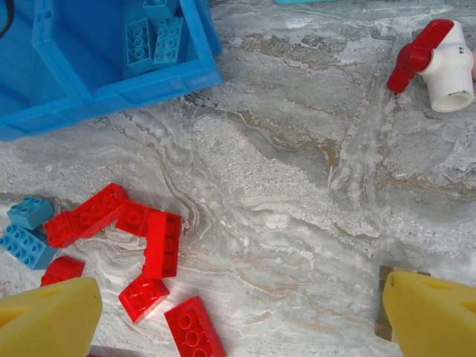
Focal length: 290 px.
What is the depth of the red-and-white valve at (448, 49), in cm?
25.6
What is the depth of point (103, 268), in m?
0.324
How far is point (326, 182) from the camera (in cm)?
28.8
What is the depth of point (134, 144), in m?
0.355
